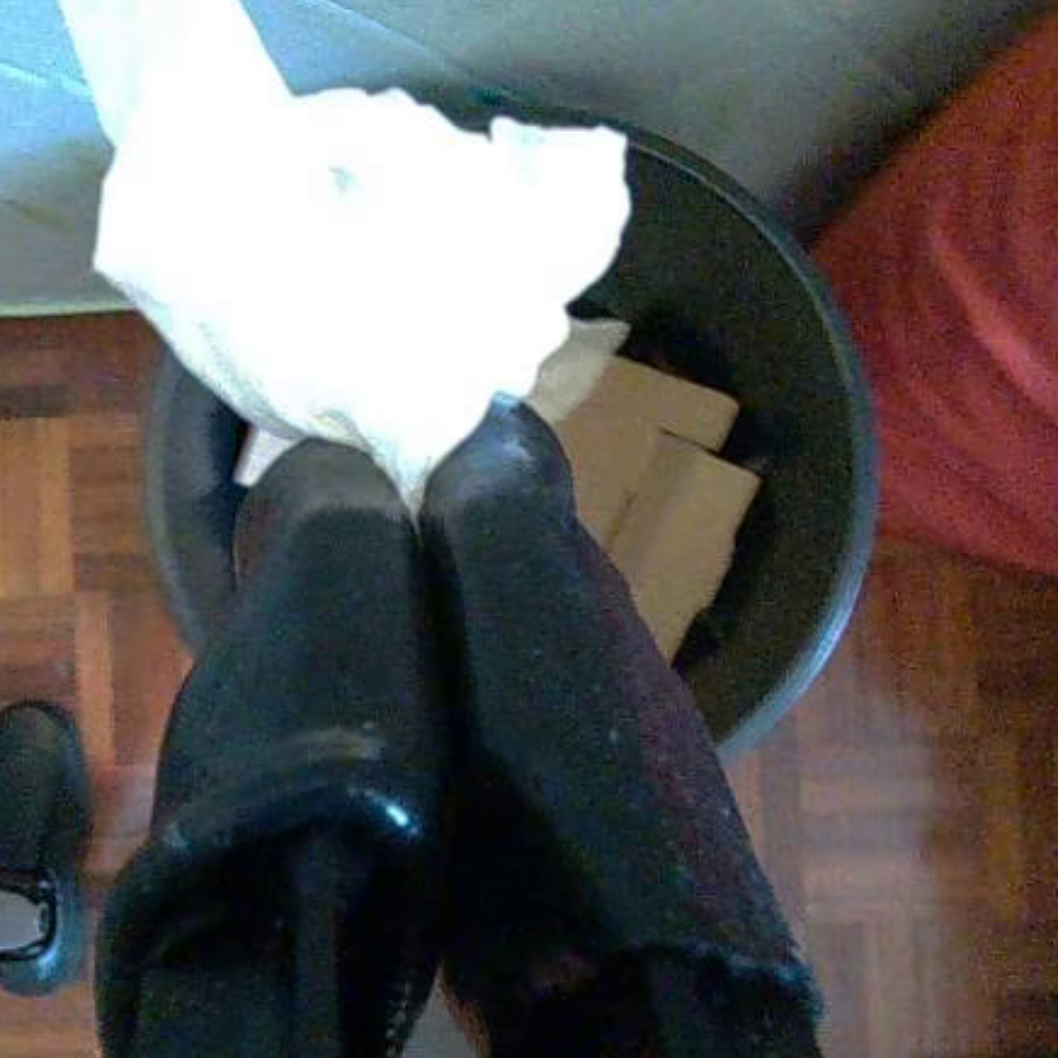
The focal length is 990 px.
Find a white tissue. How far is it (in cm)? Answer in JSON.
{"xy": [355, 263], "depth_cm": 8.5}
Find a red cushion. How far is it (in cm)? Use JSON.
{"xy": [993, 263], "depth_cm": 36.0}
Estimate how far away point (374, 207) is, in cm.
8.5
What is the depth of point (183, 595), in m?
0.427
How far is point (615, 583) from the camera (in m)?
0.070
